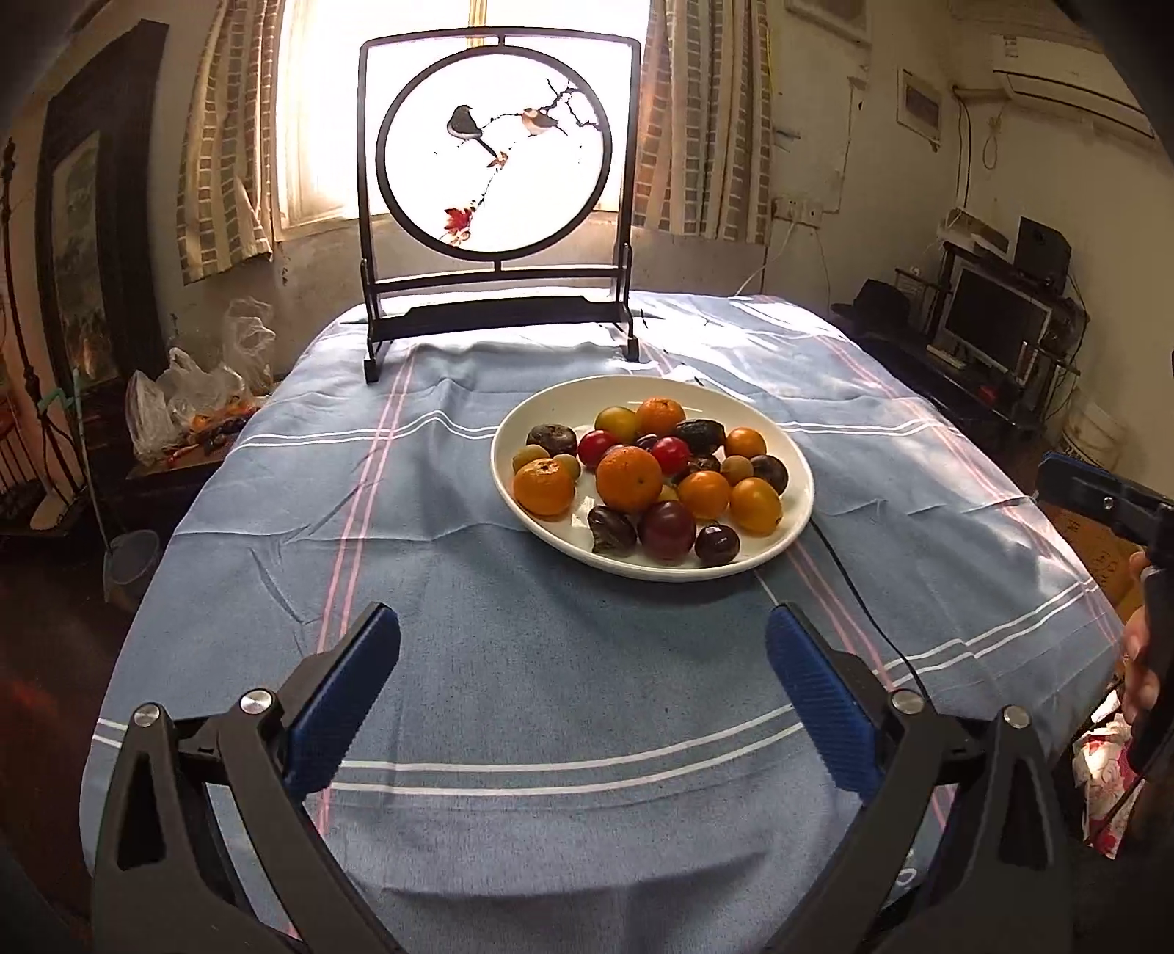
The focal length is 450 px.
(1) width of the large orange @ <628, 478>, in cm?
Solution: 4.5 centimeters
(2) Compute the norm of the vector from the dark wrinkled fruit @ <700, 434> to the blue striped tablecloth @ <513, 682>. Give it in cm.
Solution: 24.0 centimeters
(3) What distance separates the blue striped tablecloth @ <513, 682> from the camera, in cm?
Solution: 22.8 centimeters
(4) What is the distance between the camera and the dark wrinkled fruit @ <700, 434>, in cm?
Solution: 35.9 centimeters
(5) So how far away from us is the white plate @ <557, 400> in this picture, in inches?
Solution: 16.4 inches
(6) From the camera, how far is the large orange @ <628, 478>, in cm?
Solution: 28.4 centimeters
